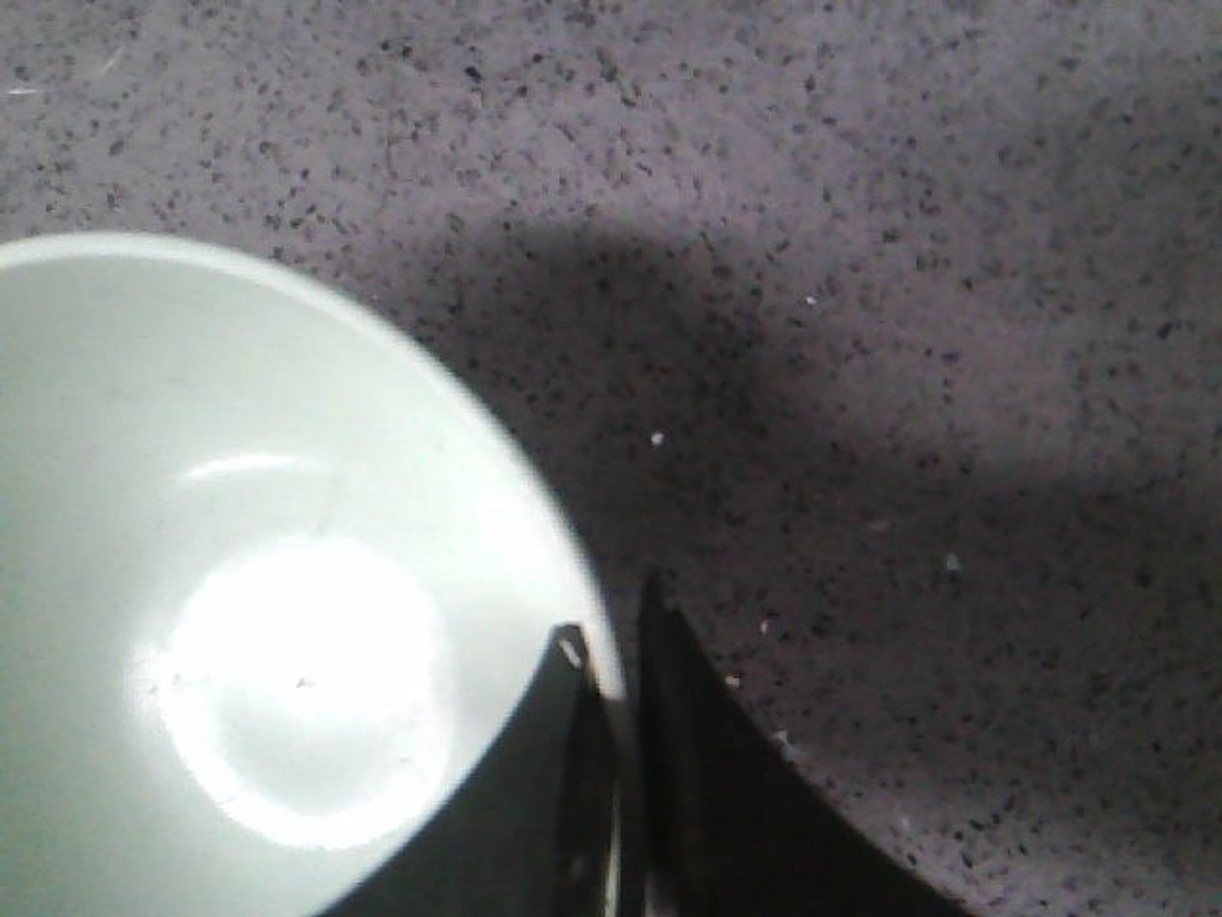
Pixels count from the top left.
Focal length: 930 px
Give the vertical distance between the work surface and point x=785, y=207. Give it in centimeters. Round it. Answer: 0
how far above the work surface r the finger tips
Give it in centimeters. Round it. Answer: 6
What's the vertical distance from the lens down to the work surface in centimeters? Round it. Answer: 18
